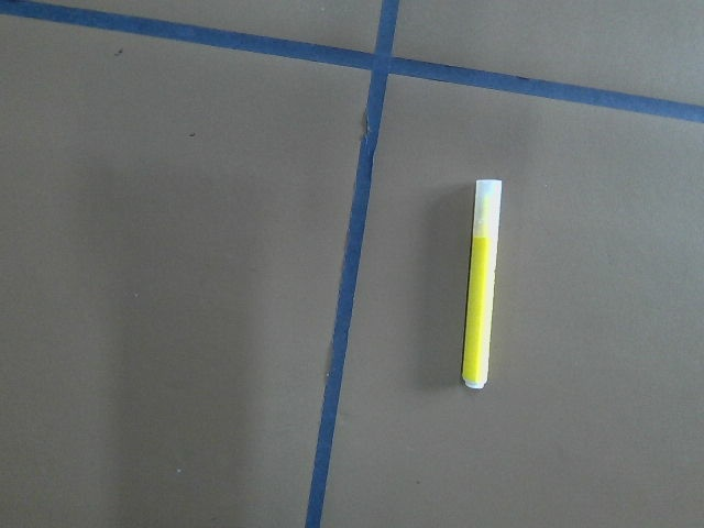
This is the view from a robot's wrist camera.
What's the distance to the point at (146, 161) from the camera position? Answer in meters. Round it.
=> Approximately 0.32 metres.
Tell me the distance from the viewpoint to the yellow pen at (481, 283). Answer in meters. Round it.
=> Approximately 0.32 metres.
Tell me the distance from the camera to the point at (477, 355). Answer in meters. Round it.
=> Approximately 0.33 metres.
